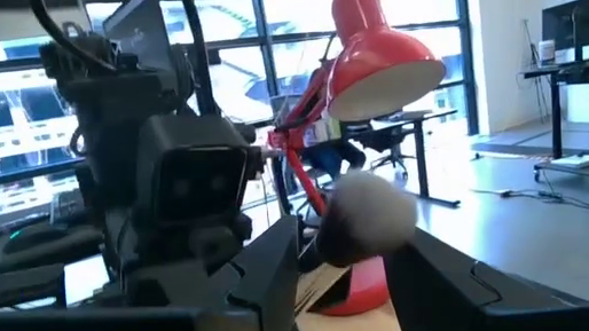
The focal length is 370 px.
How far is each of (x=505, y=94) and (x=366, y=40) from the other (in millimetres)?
4973

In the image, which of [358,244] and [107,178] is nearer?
[358,244]

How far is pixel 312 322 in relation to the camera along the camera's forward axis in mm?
512

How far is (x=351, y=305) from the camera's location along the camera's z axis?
0.509 m

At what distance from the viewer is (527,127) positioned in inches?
177.63

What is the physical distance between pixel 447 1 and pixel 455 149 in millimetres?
1871

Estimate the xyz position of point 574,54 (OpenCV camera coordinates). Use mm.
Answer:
(2161, -858, 2737)

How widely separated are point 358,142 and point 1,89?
296.3 centimetres

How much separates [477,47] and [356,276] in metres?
4.758

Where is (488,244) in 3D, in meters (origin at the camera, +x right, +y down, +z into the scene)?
(1.255, 0.510, 2.334)

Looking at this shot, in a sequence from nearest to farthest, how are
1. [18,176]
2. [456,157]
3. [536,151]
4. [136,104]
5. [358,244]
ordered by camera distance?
[358,244] < [136,104] < [18,176] < [536,151] < [456,157]

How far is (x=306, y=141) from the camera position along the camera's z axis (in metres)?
2.484

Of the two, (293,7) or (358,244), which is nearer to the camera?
(358,244)

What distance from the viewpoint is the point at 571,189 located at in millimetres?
2913

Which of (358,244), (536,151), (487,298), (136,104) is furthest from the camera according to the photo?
(536,151)

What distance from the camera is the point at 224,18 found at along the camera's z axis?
3.611m

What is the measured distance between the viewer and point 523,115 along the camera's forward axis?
4569mm

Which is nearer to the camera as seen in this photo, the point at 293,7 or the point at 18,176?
the point at 18,176

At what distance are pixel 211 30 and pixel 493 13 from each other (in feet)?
10.911

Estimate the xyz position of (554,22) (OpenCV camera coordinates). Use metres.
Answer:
(2.105, -1.163, 2.886)

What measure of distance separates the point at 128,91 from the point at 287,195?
2.747 meters

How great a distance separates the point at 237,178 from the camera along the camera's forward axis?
19.1 centimetres

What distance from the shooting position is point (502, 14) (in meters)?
4.330
